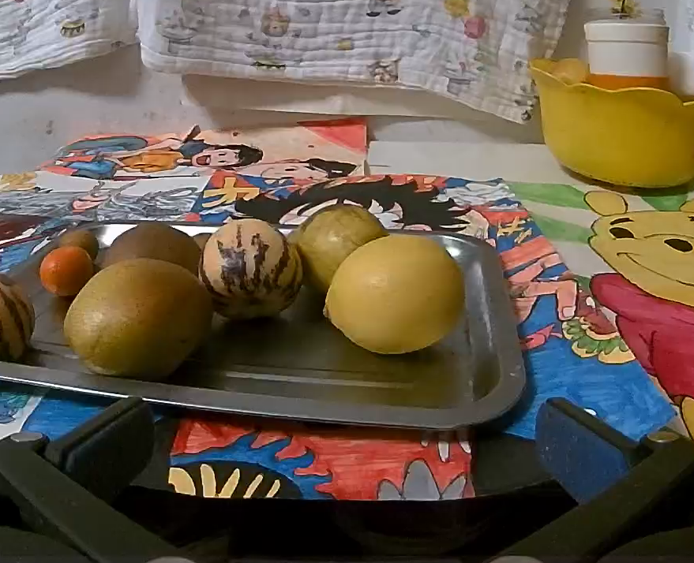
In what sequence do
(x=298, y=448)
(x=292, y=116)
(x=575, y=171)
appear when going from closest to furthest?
1. (x=298, y=448)
2. (x=575, y=171)
3. (x=292, y=116)

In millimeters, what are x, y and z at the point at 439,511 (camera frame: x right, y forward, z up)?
(32, 191, -79)

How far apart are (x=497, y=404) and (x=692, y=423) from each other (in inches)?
3.66

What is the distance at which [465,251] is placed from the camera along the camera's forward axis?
369 mm

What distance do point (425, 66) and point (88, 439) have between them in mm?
572

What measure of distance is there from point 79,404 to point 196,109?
499mm

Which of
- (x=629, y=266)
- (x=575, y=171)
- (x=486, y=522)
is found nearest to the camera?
(x=486, y=522)

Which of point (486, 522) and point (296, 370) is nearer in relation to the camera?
point (486, 522)

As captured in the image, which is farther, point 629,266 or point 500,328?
point 629,266

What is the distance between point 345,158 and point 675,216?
333 mm

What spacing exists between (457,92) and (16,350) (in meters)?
0.503

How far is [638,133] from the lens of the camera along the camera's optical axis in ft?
1.461

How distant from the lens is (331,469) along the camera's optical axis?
0.690 ft

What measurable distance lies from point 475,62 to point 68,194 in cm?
43.1

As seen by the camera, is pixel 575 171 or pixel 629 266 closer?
pixel 629 266

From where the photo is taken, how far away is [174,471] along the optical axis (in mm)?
206

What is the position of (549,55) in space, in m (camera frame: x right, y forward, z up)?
(0.218, 0.577, 0.242)

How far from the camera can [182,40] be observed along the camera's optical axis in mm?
559

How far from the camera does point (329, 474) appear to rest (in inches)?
8.19

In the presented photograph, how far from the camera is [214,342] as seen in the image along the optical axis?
0.945ft

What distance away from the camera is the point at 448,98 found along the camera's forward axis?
2.067 ft

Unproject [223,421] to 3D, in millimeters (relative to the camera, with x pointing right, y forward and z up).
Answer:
(-51, 235, -58)

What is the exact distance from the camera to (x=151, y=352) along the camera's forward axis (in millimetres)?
234
